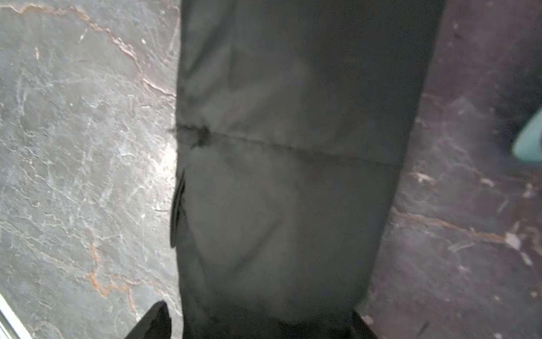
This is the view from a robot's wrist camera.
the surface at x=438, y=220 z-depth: 9.1 centimeters
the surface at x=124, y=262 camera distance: 11.4 centimeters
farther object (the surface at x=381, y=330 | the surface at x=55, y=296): the surface at x=55, y=296
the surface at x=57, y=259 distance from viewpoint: 12.1 centimeters
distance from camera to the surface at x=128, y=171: 11.0 centimeters
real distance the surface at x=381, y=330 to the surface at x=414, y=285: 2.0 centimeters
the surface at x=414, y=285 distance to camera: 9.3 centimeters
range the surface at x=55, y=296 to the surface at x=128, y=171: 8.6 centimeters
